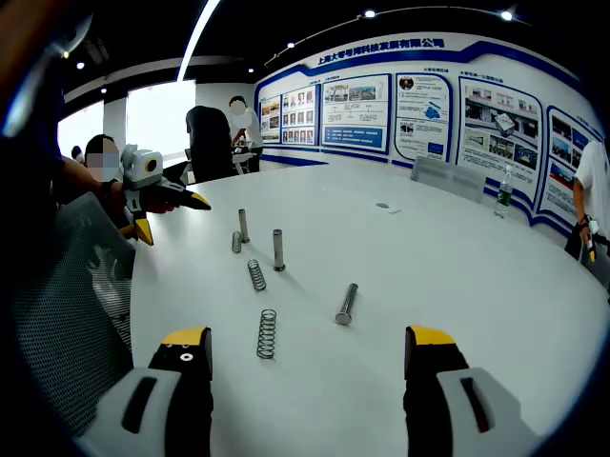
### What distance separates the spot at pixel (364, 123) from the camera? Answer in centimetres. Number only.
218.0

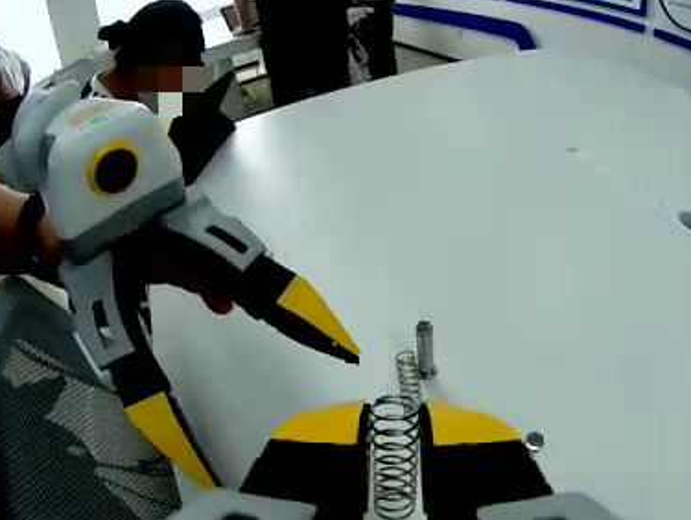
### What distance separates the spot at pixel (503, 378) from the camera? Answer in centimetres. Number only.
26.8

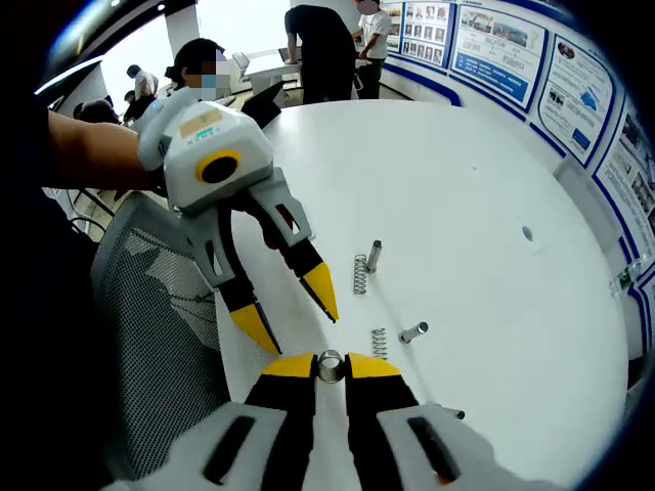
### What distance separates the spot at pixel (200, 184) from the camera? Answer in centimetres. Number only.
10.9

